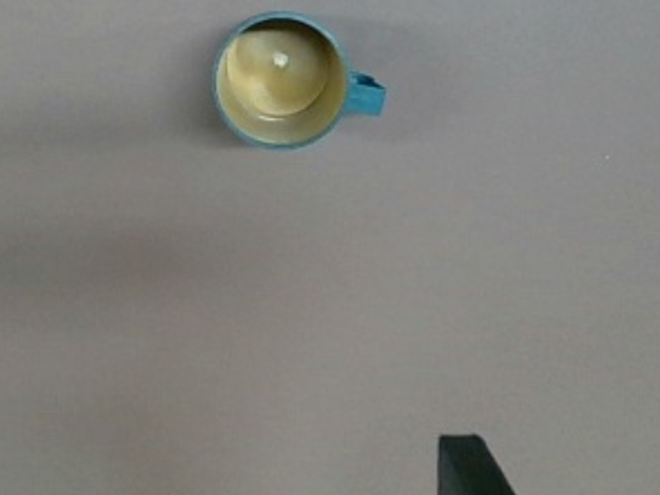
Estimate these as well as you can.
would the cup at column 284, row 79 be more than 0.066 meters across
yep

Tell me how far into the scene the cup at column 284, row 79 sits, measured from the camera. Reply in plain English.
The cup at column 284, row 79 sits about 0.608 meters away.

